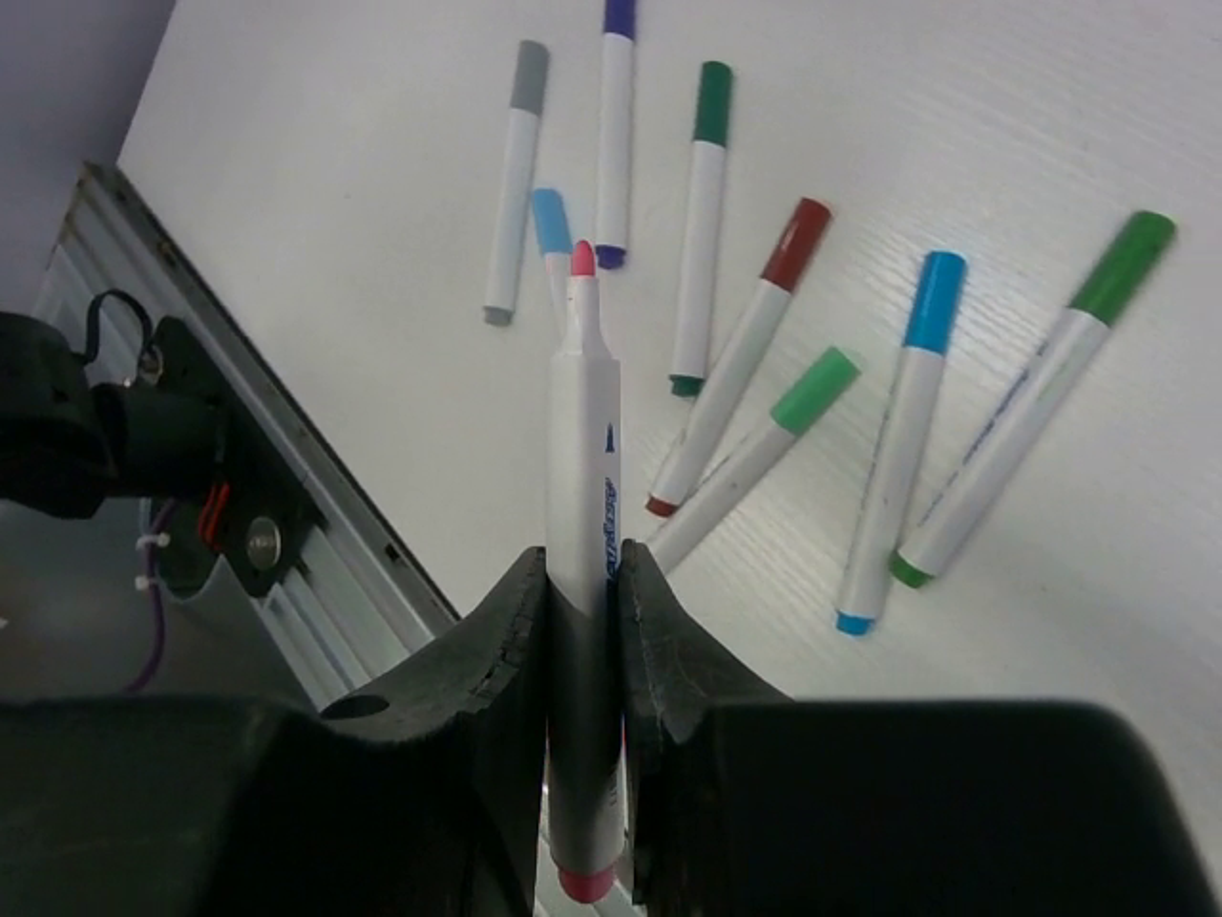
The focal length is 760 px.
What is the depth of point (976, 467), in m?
0.22
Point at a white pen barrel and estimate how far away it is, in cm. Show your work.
Location: (1033, 400)
Opposite edges: (917, 568), (1090, 316)
Apparent size = sqrt((1090 - 917)^2 + (568 - 316)^2) = 306 px
Real size ≈ 8.6 cm
Distance = focal length * real size / apparent size = 760 * 8.6 / 306 = 21.4 cm
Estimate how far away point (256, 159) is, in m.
0.44
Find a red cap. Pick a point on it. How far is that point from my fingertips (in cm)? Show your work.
Where the fingertips would meet: pixel (588, 562), depth ≈ 14.9 cm
Red cap: pixel (799, 239), depth ≈ 25.2 cm
Forward = object depth - fingertip depth = 25.2 - 14.9 = 10.3 cm
Right of the fingertips ≈ 6.7 cm
Down from the fingertips ≈ -9.4 cm
Straight-line distance = sqrt(forward^2 + right^2 + down^2) = sqrt(10.3^2 + 6.7^2 + (-9.4)^2) = 15.5 cm
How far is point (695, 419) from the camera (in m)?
0.27
